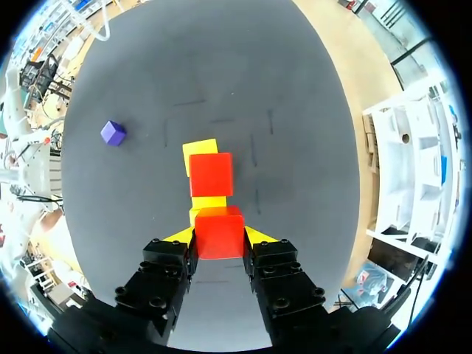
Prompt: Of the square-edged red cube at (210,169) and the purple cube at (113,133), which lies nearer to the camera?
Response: The square-edged red cube, I think.

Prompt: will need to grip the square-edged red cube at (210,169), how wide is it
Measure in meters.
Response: About 0.030 meters.

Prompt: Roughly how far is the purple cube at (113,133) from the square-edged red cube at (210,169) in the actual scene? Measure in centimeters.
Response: Estimated: 19.8 centimeters.

